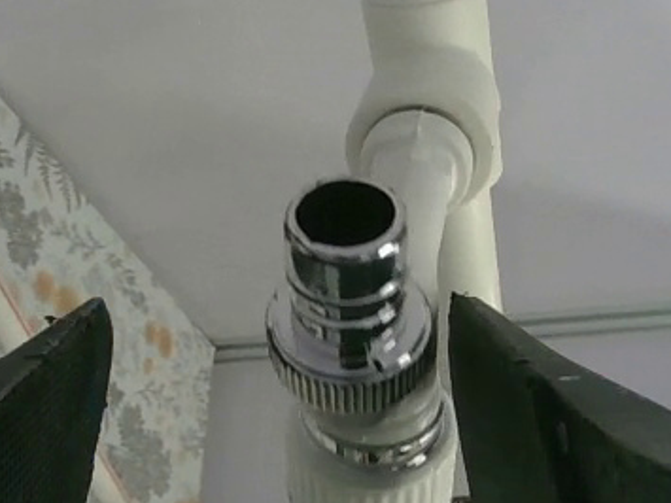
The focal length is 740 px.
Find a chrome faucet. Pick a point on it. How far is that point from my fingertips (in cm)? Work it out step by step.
Where the fingertips would meet: at (281, 321), depth ≈ 14.9 cm
Chrome faucet: at (360, 335), depth ≈ 11.1 cm
Ahead = object depth - fingertip depth = 11.1 - 14.9 = -3.8 cm
Right of the fingertips ≈ 1.2 cm
Down from the fingertips ≈ -0.3 cm
Distance = √(ahead² + right² + down²) = √((-3.8)² + 1.2² + (-0.3)²) = 4.0 cm
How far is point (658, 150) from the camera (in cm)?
68.8
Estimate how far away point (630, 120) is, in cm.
65.3
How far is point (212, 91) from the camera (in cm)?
63.5
